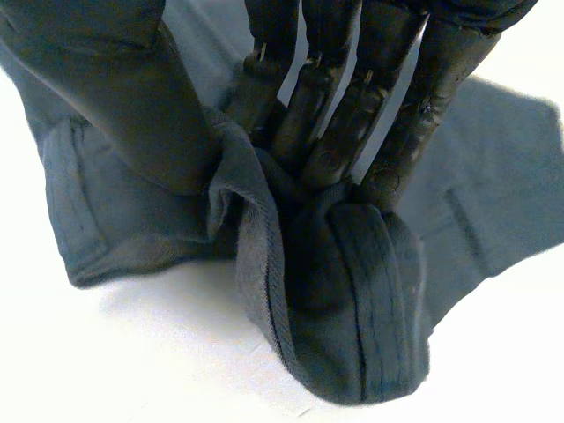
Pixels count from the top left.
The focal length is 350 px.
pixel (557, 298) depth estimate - 21.0 cm
